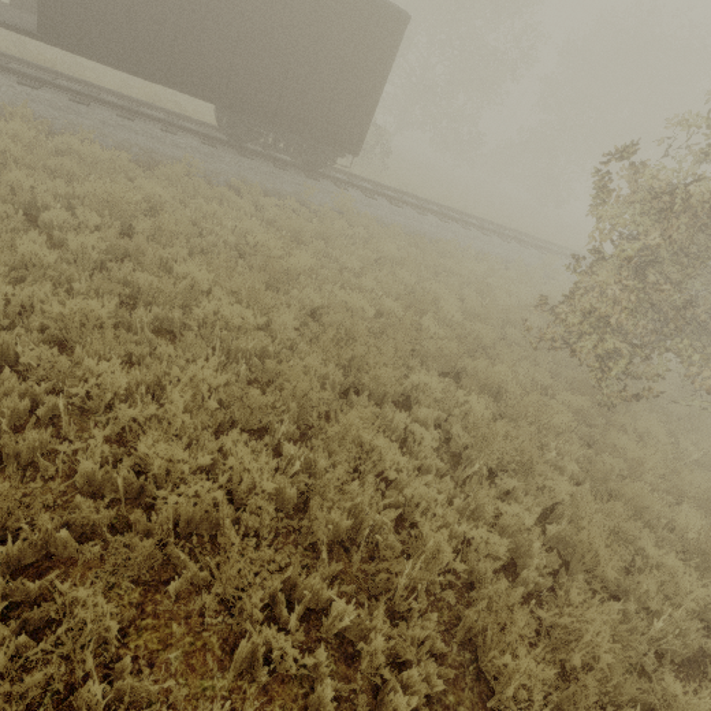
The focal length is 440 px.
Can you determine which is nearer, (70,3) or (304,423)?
(304,423)

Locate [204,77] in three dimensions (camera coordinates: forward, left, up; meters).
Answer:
(10.35, 3.71, 6.85)

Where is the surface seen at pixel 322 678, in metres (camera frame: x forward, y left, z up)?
(3.18, 0.24, -2.25)

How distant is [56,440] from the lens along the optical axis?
151 inches

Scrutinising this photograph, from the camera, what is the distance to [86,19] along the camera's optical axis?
905 cm

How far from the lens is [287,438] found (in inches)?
198

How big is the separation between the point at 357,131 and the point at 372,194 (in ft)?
8.30

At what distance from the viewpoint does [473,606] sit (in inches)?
161

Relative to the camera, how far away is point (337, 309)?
6741 millimetres

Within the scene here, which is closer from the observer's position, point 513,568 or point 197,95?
point 513,568

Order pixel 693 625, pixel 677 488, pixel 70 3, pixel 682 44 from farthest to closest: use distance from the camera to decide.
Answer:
pixel 682 44 > pixel 70 3 > pixel 677 488 > pixel 693 625

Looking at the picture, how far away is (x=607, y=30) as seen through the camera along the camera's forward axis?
91.3 ft

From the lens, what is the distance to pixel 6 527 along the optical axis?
10.2 ft

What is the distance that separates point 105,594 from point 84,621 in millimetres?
397

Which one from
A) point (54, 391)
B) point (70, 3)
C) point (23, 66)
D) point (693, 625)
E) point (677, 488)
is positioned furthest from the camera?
point (23, 66)

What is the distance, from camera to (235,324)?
575 cm

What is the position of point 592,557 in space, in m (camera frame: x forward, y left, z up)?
(4.97, -2.61, -2.20)

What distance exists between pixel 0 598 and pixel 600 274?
8104 millimetres

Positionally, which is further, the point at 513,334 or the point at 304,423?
the point at 513,334

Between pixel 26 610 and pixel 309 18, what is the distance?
12.4 metres

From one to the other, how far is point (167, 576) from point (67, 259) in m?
4.85

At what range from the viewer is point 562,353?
10.5m

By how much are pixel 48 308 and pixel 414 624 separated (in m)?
4.51
